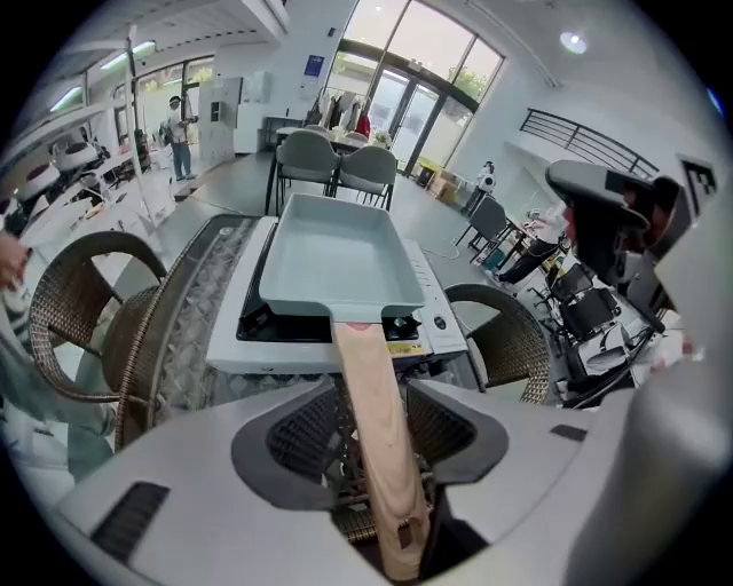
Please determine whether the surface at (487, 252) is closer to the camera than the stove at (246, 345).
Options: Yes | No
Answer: No
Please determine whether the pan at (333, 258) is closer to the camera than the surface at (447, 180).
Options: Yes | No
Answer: Yes
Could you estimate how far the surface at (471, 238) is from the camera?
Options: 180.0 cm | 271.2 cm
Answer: 271.2 cm
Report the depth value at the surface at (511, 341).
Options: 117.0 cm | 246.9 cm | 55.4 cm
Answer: 55.4 cm
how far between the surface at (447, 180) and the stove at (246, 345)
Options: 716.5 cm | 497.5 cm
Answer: 497.5 cm
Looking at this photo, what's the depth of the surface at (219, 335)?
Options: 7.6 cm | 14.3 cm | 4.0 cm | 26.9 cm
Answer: 14.3 cm
